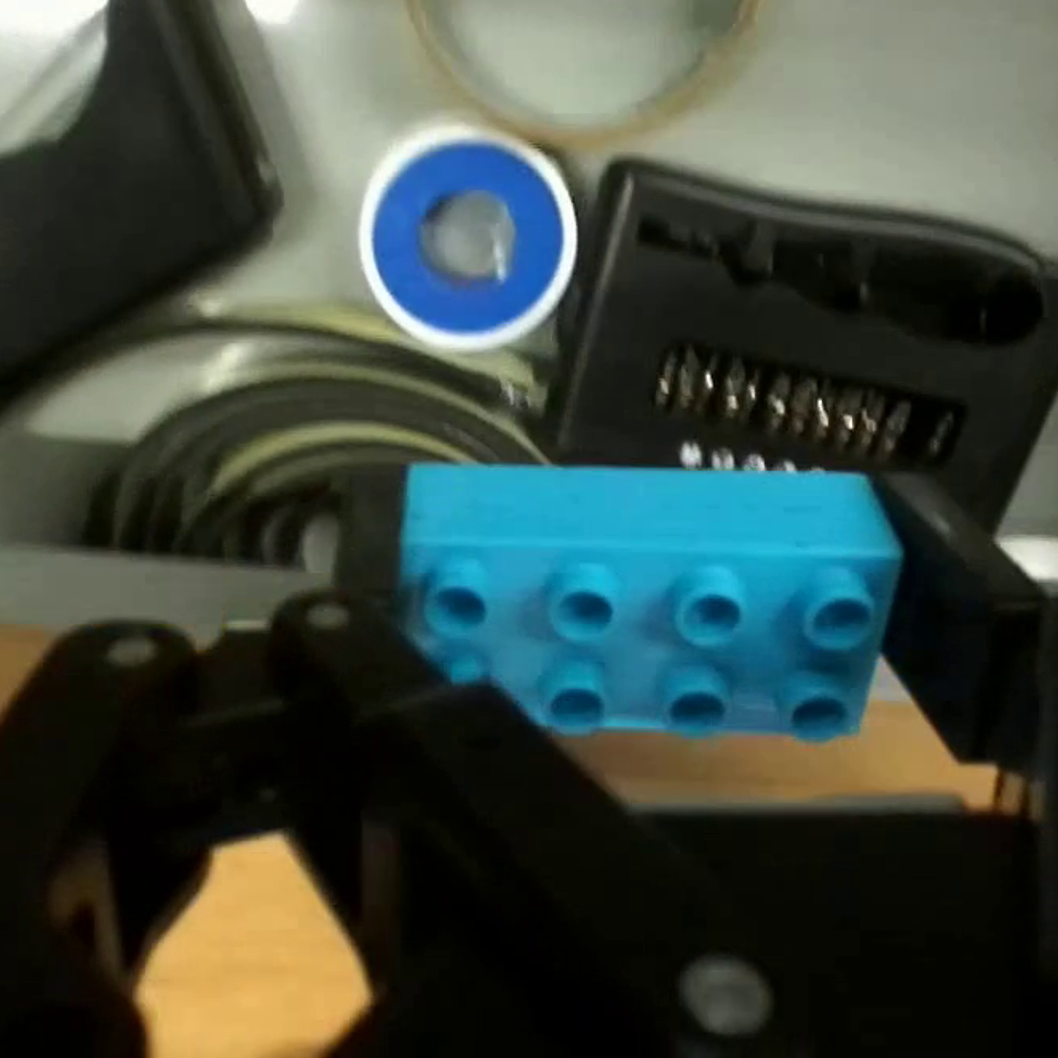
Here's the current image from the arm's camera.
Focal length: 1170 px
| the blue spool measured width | 0.062 metres |
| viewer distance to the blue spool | 0.336 metres |
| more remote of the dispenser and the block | The dispenser |
